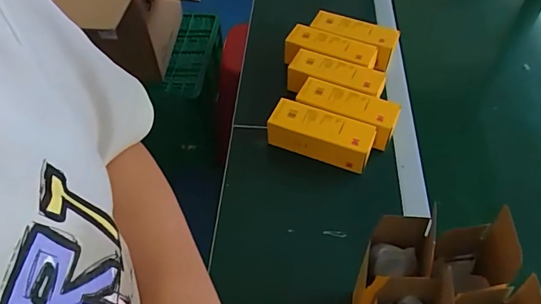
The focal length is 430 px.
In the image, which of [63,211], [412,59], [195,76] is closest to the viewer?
[63,211]

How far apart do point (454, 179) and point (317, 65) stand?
1.232ft

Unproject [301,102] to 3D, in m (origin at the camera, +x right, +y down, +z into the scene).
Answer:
(0.056, -0.088, 0.753)

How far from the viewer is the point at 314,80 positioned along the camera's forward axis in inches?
30.95

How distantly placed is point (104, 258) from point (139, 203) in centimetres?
14.6

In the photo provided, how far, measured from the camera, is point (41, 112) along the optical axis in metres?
0.209

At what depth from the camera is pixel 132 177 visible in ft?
1.132

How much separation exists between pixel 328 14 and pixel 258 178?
385 millimetres

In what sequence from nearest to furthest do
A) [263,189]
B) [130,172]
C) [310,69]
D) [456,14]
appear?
[130,172], [310,69], [263,189], [456,14]

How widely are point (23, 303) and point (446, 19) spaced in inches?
51.49

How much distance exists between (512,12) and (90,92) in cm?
124.2

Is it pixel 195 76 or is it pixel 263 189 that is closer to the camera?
pixel 263 189

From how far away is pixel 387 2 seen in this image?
1.170 m

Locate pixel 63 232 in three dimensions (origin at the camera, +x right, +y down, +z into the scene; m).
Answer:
(-0.086, 0.034, 0.178)

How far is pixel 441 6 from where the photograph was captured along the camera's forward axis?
3.906ft

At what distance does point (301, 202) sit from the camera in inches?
37.31

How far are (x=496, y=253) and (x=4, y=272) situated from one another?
427 mm

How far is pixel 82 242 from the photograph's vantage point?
184 millimetres

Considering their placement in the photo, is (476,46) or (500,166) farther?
(476,46)

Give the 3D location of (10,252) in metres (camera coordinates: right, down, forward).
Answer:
(-0.097, 0.038, 0.159)

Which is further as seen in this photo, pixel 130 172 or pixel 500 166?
pixel 500 166

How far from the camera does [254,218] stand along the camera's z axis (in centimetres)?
98.8

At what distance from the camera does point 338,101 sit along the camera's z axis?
74.5 centimetres
